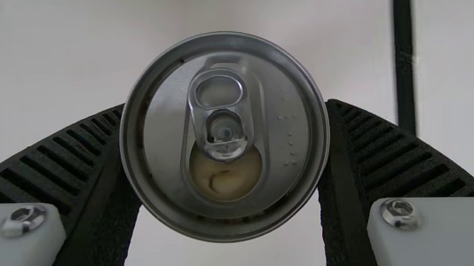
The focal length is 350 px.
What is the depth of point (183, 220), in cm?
8.7
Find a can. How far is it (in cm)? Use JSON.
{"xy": [225, 123], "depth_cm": 8.8}
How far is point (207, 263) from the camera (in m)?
0.289
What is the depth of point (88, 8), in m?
0.305
